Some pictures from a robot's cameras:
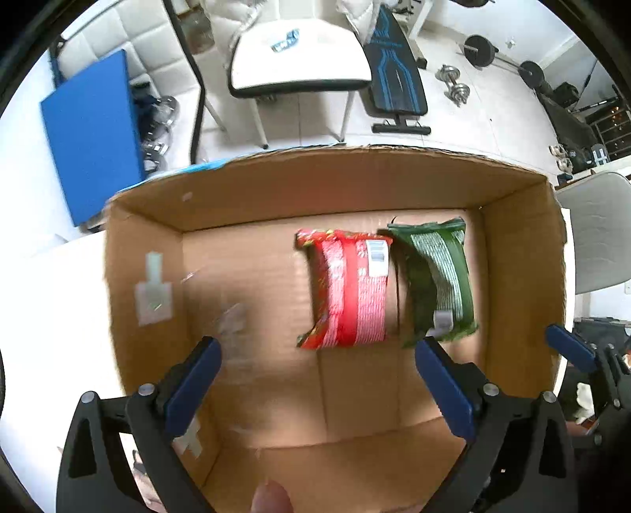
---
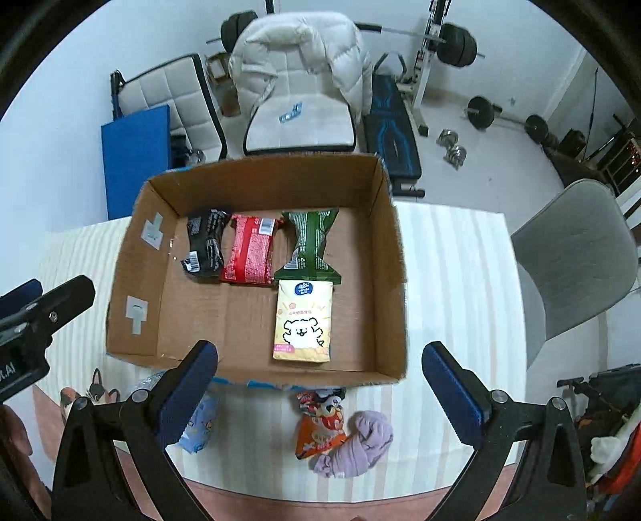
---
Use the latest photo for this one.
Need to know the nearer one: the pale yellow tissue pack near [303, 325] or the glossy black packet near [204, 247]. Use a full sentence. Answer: Of the pale yellow tissue pack near [303, 325] and the glossy black packet near [204, 247], the lower depth value goes to the pale yellow tissue pack.
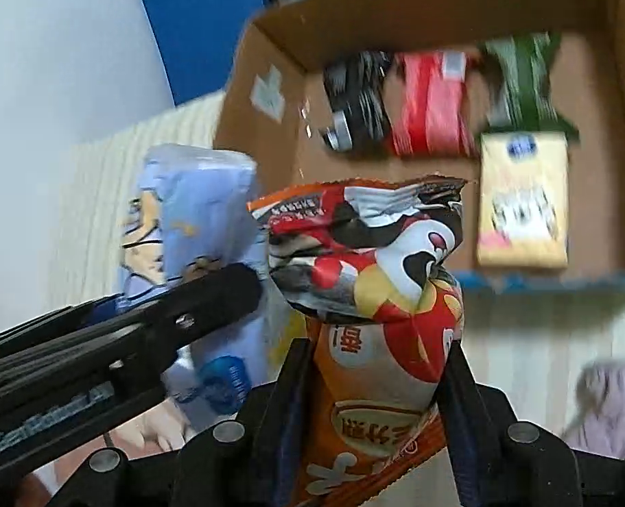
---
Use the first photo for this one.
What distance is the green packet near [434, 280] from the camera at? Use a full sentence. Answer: Looking through the camera, the green packet near [434, 280] is about 7.0 inches away.
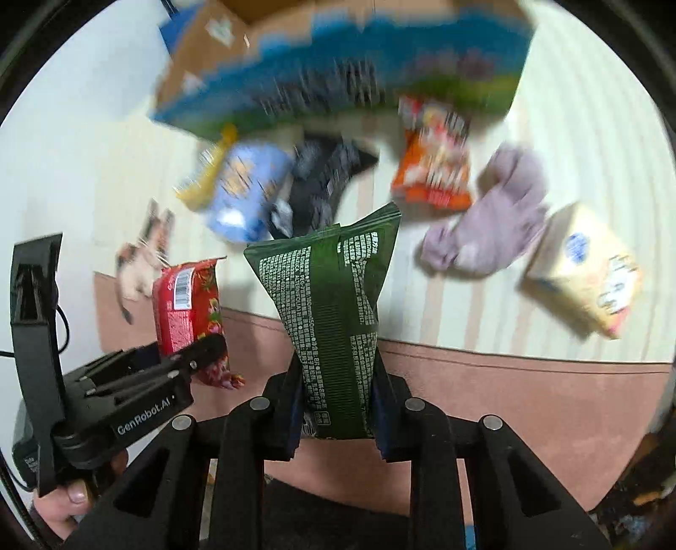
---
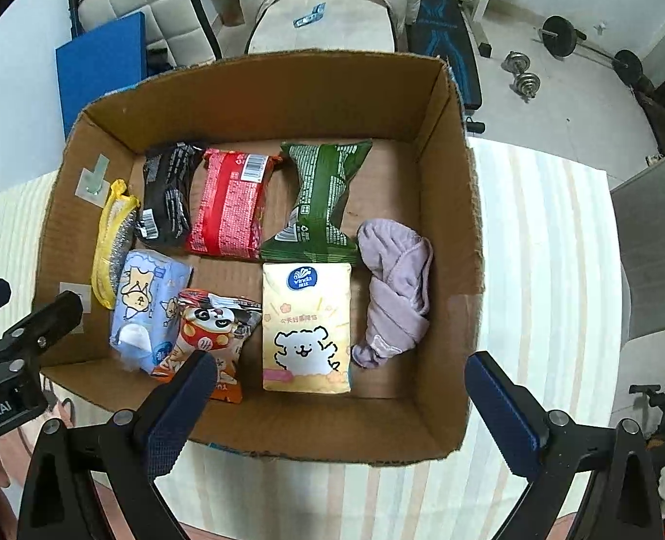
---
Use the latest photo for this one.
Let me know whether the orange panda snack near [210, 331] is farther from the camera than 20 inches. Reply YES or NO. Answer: NO
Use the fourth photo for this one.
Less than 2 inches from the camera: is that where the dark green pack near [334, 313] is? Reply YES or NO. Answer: NO
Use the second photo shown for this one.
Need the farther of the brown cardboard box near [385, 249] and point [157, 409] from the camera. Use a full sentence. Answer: Of the pair the brown cardboard box near [385, 249] and point [157, 409], the one farther out is the brown cardboard box near [385, 249].
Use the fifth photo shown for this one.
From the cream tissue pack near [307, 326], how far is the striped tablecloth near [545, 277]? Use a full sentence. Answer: The striped tablecloth near [545, 277] lies at a distance from the cream tissue pack near [307, 326] of about 9.3 inches.
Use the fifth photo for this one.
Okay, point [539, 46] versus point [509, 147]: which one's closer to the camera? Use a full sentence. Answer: Between point [539, 46] and point [509, 147], the one more in the foreground is point [509, 147].
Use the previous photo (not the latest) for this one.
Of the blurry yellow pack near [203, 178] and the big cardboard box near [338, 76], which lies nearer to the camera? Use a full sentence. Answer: Of the blurry yellow pack near [203, 178] and the big cardboard box near [338, 76], the lower depth value goes to the big cardboard box.
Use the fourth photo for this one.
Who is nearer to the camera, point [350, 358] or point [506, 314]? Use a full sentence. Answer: Comparing how far point [350, 358] and point [506, 314] are from the camera, the nearer is point [350, 358].
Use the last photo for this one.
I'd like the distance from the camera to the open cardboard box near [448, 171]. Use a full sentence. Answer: The range from the camera to the open cardboard box near [448, 171] is 7.0 inches.
